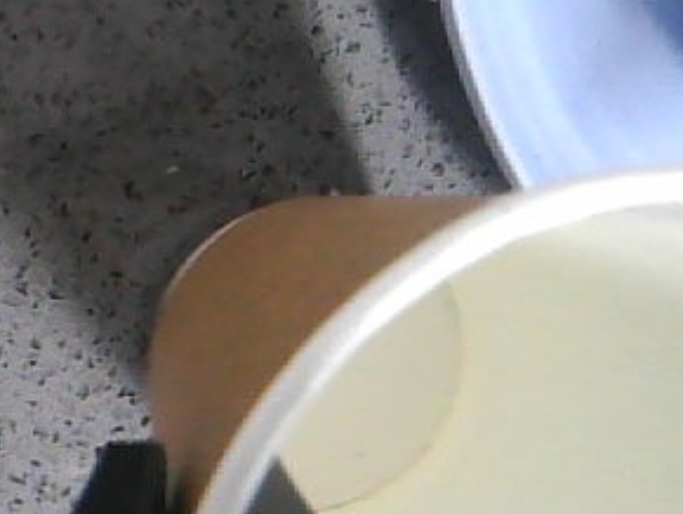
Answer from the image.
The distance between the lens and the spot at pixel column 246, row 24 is 23 cm.
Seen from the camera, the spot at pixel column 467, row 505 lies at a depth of 19 cm.
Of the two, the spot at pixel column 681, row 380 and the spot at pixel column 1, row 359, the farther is the spot at pixel column 1, row 359.
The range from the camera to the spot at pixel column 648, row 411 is 16 cm.
